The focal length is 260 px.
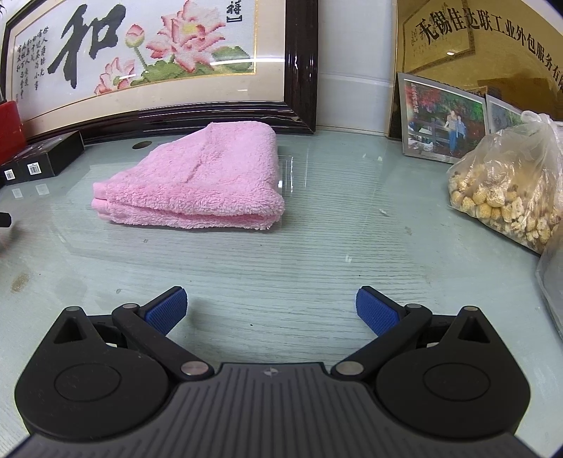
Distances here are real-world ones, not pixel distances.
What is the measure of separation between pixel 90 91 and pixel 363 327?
2.074 feet

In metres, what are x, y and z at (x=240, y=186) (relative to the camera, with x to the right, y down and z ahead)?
(-0.023, -0.033, 0.188)

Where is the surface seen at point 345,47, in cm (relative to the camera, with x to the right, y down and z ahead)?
(12.5, -31.3, 35.3)

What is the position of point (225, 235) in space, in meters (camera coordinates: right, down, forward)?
(-0.035, 0.003, 0.195)

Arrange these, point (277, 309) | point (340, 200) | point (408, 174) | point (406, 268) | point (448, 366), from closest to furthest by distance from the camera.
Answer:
1. point (448, 366)
2. point (277, 309)
3. point (406, 268)
4. point (340, 200)
5. point (408, 174)

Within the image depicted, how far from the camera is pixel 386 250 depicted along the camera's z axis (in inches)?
7.10

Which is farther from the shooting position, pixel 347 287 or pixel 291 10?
pixel 291 10

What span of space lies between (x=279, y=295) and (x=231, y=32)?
1.341 ft

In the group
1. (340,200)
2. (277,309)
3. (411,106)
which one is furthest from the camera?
(411,106)

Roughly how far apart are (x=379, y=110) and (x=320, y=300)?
39.3 centimetres

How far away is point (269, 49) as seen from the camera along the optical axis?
335 mm

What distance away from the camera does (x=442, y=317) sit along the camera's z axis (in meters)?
0.079

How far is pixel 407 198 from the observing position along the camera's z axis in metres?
0.242

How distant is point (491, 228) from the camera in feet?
0.657

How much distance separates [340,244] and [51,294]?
22.3cm

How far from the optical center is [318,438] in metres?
0.035

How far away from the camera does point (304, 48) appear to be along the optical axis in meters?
0.321

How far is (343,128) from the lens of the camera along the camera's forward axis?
431mm

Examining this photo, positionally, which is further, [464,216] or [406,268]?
[464,216]

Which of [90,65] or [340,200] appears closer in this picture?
[340,200]

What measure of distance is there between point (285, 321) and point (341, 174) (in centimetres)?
19.3

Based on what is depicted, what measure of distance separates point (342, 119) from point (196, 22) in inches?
12.37

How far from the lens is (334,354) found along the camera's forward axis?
119 millimetres
